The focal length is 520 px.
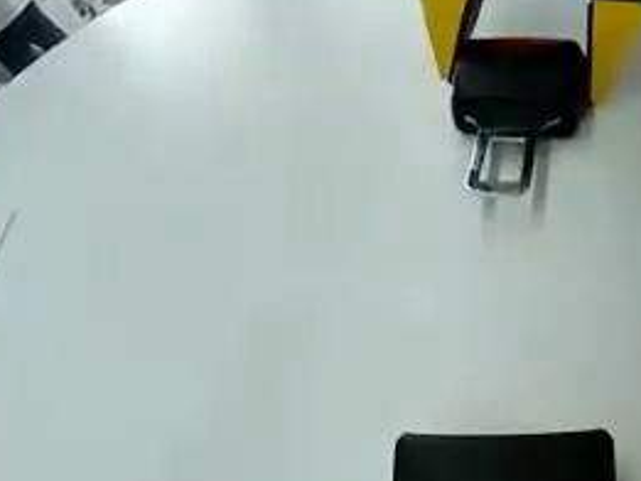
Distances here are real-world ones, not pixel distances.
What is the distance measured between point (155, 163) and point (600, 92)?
0.225 m

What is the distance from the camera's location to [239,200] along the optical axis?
23.3 centimetres

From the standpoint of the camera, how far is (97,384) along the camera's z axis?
0.207m

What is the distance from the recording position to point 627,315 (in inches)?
5.35

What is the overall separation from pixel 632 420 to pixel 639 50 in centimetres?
19.0

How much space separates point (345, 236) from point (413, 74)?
10.1cm

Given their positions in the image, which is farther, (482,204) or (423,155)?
(423,155)

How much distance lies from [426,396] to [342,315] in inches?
1.67

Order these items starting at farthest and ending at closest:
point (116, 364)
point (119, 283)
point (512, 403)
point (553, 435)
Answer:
point (119, 283) → point (116, 364) → point (512, 403) → point (553, 435)

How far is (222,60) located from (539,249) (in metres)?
0.258

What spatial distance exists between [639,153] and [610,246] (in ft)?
0.164

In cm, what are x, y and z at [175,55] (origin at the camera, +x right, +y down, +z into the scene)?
(-12.1, -14.8, 38.1)

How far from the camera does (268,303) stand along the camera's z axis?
0.190 meters

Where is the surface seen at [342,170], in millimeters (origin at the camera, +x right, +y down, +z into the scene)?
(8, -29, 218)

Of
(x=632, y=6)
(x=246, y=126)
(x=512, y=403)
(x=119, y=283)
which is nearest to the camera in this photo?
(x=512, y=403)

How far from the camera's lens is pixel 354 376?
159 mm

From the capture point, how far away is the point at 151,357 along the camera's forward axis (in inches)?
7.90

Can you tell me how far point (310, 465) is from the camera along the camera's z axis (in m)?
0.147

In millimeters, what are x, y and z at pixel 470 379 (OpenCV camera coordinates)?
(44, 41, 143)

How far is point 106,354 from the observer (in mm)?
214

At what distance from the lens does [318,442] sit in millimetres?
150

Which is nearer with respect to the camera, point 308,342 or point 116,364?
point 308,342

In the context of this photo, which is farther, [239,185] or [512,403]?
[239,185]
